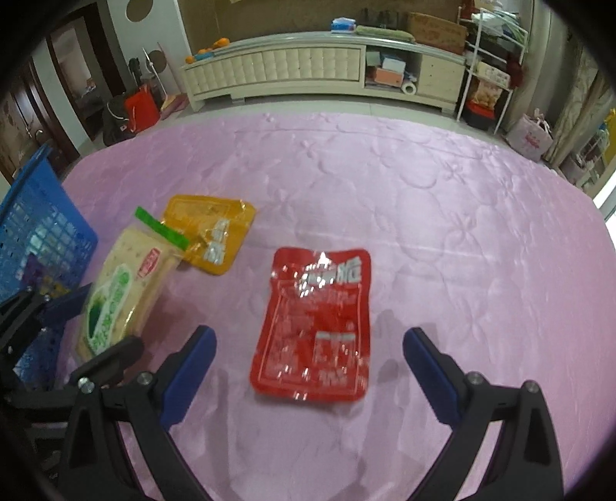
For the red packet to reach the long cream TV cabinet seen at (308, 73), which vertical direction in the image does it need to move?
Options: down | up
up

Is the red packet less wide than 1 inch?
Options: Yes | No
No

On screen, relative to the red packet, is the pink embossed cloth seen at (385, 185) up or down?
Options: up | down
up

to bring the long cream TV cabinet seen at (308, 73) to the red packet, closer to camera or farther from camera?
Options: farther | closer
closer

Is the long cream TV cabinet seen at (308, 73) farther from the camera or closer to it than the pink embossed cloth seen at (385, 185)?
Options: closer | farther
farther

